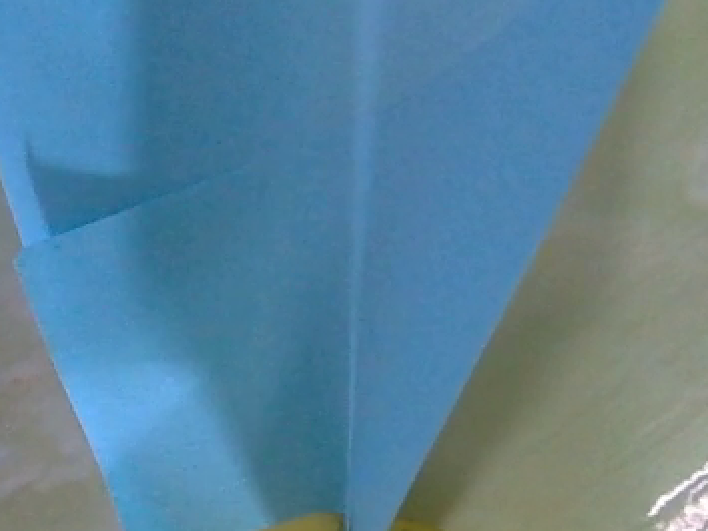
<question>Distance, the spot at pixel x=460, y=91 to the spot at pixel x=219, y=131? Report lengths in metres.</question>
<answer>0.029 metres.</answer>
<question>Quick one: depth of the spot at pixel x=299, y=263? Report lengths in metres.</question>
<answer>0.093 metres.</answer>
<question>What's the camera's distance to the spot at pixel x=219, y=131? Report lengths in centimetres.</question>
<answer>9.3 centimetres.</answer>
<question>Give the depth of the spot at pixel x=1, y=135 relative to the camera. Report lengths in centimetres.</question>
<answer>9.8 centimetres.</answer>
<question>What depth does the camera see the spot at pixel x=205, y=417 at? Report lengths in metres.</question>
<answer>0.095 metres.</answer>
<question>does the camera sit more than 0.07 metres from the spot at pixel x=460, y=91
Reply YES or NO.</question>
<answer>YES.</answer>
